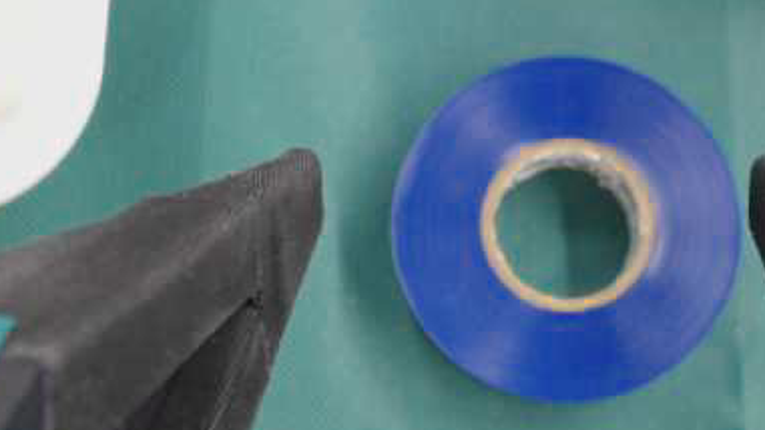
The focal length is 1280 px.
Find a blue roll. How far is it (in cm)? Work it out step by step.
Pixel: (549, 113)
Edge pixels: (566, 59), (566, 400)
Size in the image = 400 − 59 = 341 px
Physical size ≈ 7.2 cm
Depth = focal length × physical size / size in the image = 1280 × 7.2 / 341 = 27.0 cm
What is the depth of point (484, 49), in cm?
29.5
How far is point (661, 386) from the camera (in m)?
0.28
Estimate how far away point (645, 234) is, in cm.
26.9
